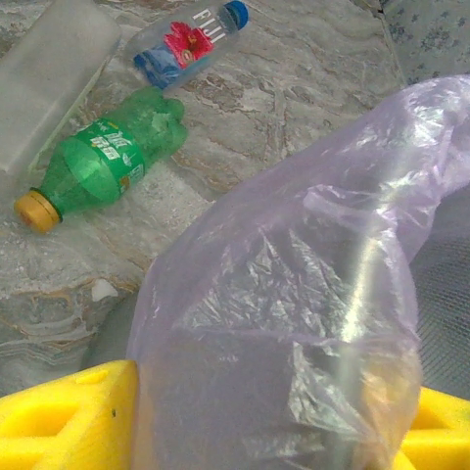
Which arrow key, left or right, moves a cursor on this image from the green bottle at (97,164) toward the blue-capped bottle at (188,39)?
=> Right
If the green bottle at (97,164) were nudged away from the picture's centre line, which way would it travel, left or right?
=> Left
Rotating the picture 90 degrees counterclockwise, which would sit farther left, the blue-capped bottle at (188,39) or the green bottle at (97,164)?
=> The blue-capped bottle
